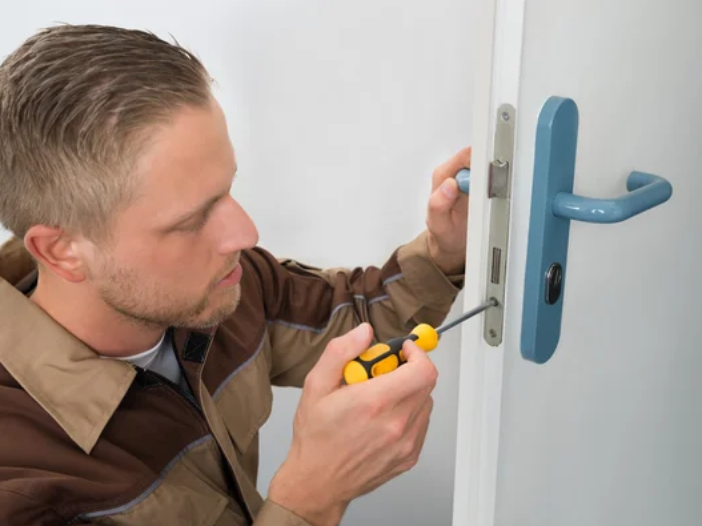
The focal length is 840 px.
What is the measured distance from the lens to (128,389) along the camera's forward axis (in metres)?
0.91

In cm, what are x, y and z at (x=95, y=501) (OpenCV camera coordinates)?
(-26, 24, 84)

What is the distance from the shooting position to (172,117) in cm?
86

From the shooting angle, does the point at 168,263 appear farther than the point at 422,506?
No

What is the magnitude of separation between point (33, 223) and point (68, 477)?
11.0 inches

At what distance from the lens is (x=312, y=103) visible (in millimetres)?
1262

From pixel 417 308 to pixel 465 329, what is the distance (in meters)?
0.35

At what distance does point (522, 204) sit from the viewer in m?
0.69

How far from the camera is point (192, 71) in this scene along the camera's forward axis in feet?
3.05

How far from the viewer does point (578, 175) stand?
731 millimetres

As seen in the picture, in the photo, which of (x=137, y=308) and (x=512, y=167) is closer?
(x=512, y=167)

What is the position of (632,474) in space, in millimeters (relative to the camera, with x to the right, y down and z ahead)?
(323, 244, 974)

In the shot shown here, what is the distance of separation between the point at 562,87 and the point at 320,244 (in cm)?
72

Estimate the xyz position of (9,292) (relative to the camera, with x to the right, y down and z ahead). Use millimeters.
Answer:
(-375, 32, 916)

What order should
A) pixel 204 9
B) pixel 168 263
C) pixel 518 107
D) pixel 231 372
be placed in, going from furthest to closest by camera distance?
pixel 204 9 → pixel 231 372 → pixel 168 263 → pixel 518 107

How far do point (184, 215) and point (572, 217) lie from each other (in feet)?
1.31

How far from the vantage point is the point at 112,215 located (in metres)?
0.88

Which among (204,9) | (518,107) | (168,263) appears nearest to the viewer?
(518,107)

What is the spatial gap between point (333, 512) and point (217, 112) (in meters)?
0.44

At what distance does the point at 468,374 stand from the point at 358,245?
61 cm

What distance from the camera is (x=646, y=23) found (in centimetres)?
77

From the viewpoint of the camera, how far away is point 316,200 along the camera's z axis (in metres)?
1.33

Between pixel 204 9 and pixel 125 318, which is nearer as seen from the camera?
pixel 125 318
